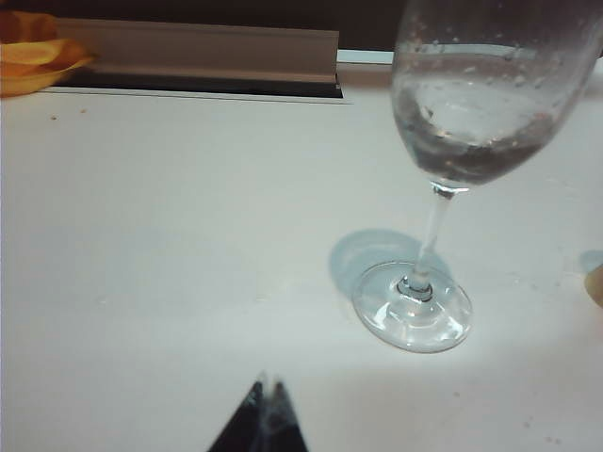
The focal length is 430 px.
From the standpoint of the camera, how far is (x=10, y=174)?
0.365 meters

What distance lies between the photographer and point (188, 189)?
0.363m

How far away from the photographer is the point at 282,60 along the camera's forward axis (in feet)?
1.936

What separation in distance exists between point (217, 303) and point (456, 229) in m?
0.195

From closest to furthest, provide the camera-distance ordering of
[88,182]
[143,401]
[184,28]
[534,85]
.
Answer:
[534,85] < [143,401] < [88,182] < [184,28]

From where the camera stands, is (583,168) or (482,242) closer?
(482,242)

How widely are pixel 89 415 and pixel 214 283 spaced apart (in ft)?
0.329

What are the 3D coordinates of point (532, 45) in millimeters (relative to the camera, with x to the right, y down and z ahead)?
(80, -65, 154)

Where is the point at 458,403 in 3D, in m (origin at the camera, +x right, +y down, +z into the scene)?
(0.077, 0.092, 0.223)

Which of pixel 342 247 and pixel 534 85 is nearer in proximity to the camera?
pixel 534 85

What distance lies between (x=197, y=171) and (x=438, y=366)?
10.24 inches

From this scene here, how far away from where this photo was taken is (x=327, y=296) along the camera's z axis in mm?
276

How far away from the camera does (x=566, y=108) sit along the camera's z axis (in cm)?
17.4

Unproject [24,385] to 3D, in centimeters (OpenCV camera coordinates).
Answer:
(-14.5, 8.0, 21.7)

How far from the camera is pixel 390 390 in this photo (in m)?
0.227

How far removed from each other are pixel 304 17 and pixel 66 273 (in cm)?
46.8

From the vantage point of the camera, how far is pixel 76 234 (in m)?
0.310

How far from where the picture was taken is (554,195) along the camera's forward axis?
0.387 m

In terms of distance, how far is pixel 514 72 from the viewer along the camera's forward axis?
0.518 feet

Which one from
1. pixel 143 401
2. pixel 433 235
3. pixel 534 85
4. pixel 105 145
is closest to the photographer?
pixel 534 85

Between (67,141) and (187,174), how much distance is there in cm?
13.5

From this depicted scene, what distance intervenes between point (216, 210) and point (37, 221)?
0.129 m

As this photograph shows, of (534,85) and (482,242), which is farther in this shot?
(482,242)
